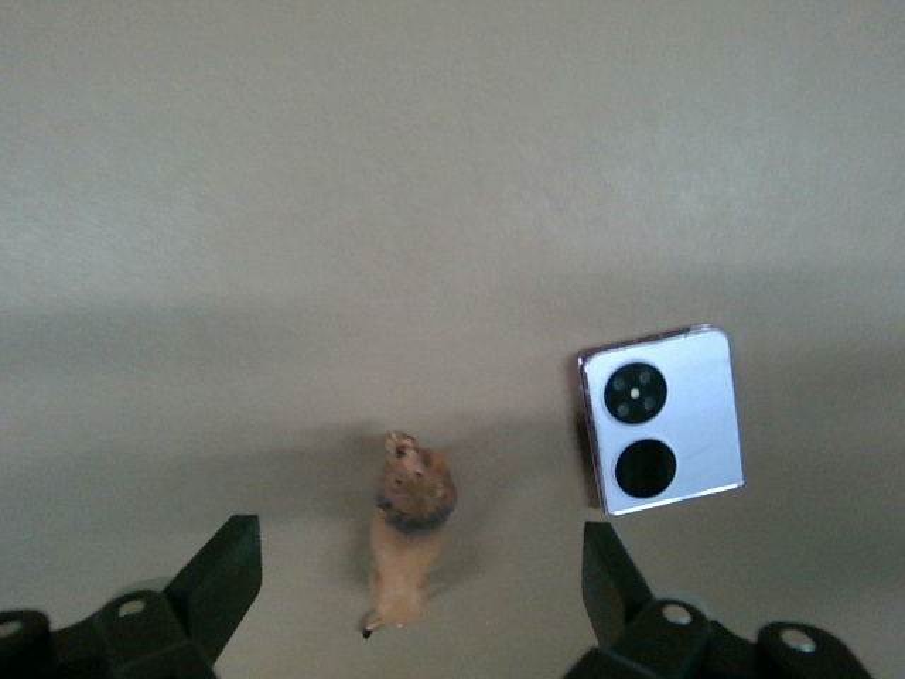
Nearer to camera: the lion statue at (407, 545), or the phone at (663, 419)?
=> The lion statue is closest.
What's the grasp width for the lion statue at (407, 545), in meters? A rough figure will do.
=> Looks like 0.03 m.
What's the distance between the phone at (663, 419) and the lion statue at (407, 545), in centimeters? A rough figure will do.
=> Just about 14 cm.
